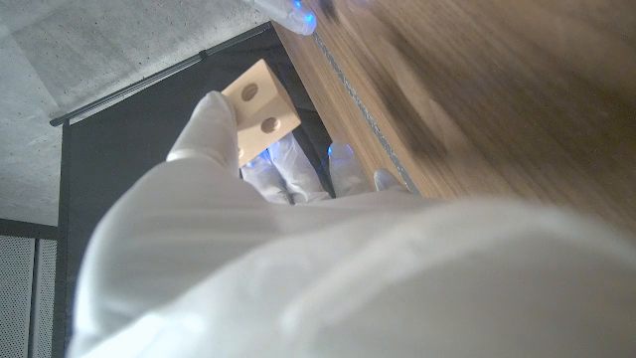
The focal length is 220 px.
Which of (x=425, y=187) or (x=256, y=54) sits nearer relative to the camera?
(x=425, y=187)

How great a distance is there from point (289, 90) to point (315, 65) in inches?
9.93

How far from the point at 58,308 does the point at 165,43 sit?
77.2 cm

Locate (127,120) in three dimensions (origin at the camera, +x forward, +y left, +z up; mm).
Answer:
(750, 629, 199)

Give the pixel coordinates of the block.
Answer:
[260,107]

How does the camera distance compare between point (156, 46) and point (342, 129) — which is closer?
point (342, 129)

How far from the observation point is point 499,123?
113mm

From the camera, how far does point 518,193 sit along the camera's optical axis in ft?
0.391

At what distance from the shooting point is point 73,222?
65.5 centimetres

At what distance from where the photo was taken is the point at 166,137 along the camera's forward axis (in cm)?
69.0

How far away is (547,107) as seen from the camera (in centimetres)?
9.0

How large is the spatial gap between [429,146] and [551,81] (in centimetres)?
9.3

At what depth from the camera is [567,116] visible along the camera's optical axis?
8.5 centimetres

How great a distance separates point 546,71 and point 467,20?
0.138 ft

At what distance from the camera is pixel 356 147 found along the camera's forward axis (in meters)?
0.381

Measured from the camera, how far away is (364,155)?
0.353 meters

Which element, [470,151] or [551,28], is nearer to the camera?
[551,28]

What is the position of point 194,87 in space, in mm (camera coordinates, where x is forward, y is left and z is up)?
(741, 399, 301)
